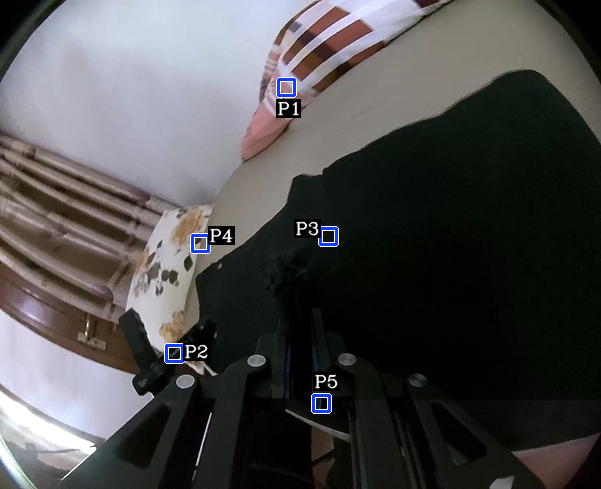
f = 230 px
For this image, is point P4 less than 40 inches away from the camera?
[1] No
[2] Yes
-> 2
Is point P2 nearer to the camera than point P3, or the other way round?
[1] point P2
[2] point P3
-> 2
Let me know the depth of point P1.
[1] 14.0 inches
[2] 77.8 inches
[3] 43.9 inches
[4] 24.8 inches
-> 1
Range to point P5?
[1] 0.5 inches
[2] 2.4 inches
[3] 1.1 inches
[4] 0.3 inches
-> 2
